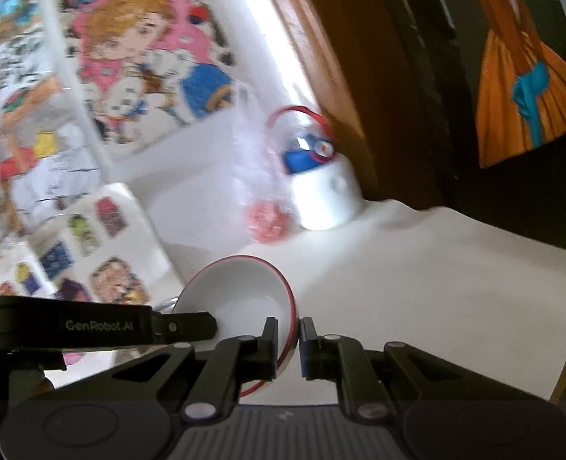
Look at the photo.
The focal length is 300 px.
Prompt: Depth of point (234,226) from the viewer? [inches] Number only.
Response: 19.6

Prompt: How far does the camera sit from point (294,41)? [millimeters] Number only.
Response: 419

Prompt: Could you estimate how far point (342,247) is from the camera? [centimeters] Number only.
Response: 38.5

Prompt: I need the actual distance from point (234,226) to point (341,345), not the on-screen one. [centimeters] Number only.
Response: 42.1

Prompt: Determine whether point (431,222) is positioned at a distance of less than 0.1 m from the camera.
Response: no

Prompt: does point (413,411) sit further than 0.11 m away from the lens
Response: no

